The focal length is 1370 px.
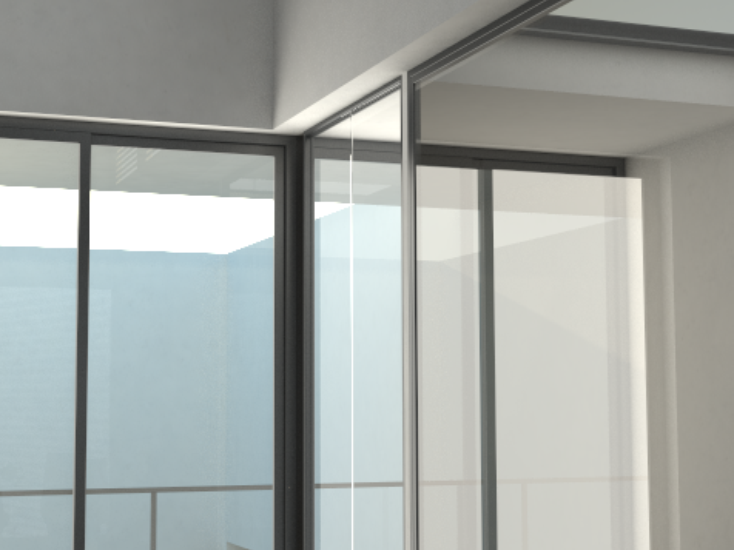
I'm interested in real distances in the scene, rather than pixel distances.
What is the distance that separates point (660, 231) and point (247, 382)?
309 centimetres

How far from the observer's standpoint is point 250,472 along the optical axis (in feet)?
20.7

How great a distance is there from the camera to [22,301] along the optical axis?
5974 millimetres

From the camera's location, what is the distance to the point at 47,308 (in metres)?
6.01

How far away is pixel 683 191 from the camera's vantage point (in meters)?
3.52

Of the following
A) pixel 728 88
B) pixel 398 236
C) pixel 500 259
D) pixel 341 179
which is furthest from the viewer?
pixel 341 179

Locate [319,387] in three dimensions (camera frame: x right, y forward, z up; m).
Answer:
(-0.21, 6.12, -0.50)

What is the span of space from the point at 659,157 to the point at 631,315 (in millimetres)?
434

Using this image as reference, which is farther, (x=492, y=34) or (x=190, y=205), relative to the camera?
(x=190, y=205)

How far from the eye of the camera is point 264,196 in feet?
21.2

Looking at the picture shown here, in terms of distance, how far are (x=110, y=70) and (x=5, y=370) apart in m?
1.41

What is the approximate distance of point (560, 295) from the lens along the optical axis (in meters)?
4.10

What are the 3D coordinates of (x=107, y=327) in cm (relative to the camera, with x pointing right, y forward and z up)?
(-117, 612, -24)

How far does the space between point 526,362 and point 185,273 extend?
7.91 ft

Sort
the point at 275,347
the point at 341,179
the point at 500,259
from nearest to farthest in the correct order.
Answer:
the point at 500,259 → the point at 341,179 → the point at 275,347

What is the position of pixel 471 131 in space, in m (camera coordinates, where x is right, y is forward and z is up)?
(0.36, 4.71, 0.49)

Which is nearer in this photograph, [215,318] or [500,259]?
[500,259]

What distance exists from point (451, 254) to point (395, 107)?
2.72 feet

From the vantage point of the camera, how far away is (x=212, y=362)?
6.29 meters

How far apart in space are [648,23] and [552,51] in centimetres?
53

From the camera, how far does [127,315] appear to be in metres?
6.16

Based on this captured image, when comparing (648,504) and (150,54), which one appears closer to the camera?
(648,504)

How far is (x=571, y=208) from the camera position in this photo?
13.3 ft
